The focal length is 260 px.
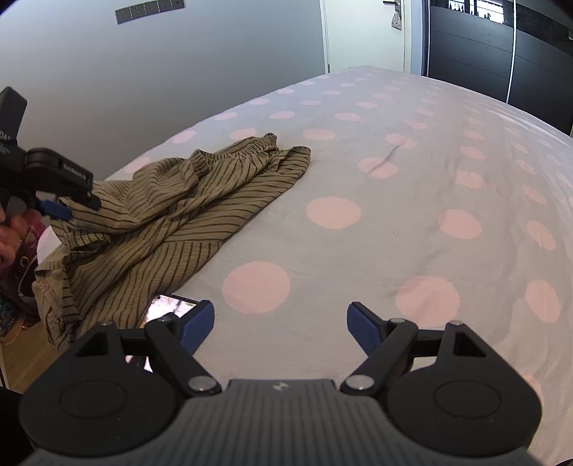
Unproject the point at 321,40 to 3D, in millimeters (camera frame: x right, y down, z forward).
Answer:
(358, -1795, 1900)

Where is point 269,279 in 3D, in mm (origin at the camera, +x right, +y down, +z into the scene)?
(-13, 41, 285)

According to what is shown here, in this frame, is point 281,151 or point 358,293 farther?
point 281,151

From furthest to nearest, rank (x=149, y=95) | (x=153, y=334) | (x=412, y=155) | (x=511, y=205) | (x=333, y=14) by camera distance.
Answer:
1. (x=333, y=14)
2. (x=149, y=95)
3. (x=412, y=155)
4. (x=511, y=205)
5. (x=153, y=334)

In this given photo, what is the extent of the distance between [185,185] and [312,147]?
260 mm

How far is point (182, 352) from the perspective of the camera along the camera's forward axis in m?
0.069

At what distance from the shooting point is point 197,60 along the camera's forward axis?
1.247 m

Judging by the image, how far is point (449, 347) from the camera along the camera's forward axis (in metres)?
0.068

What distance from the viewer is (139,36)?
926mm

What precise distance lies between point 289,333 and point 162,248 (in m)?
0.185

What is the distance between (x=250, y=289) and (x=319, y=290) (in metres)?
0.072

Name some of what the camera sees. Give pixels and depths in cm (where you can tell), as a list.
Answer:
- polka-dot bed (411,200): 35.3 cm
- striped garment (172,212): 33.9 cm
- phone (168,308)

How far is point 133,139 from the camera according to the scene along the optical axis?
3.942 ft

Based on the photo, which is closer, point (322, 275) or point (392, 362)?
point (392, 362)

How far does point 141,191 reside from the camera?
1.105ft

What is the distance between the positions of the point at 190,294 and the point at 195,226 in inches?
3.67

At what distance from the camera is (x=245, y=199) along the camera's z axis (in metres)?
0.370

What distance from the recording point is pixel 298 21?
1610 millimetres
